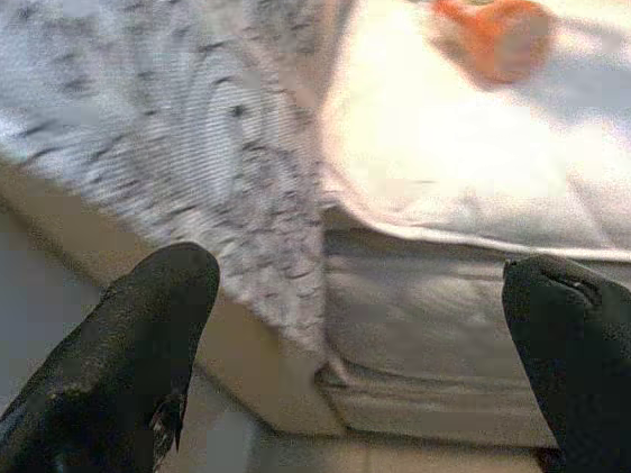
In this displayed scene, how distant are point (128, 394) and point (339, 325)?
373mm

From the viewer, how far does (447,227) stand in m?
0.322

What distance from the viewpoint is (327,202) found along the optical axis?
1.066 ft

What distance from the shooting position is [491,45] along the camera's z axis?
1.134ft

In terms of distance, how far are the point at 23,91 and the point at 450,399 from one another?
0.505 metres

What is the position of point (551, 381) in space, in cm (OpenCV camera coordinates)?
(4.3, 2.6, 8.3)

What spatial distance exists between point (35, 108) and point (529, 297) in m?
0.127

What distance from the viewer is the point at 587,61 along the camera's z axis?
1.184 feet

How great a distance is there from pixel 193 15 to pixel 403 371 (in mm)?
407

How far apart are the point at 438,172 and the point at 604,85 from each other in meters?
0.148

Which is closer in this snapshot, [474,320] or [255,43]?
[255,43]

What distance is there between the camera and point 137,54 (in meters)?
0.149

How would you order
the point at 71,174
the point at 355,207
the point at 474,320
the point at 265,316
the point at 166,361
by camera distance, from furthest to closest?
the point at 474,320, the point at 355,207, the point at 265,316, the point at 71,174, the point at 166,361

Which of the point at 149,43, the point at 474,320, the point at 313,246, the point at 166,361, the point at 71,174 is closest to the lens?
the point at 166,361

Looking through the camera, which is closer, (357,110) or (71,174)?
(71,174)

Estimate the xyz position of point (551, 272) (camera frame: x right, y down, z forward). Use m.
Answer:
(0.044, 0.007, 0.086)

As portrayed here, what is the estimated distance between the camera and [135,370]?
2.59 inches

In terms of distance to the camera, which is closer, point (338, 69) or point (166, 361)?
point (166, 361)

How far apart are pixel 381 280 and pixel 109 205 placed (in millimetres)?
265

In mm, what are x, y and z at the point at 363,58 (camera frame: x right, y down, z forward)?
(41, -155, 401)

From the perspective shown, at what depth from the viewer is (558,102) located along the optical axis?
1.111ft

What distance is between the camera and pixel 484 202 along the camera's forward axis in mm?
320

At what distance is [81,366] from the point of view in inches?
2.37
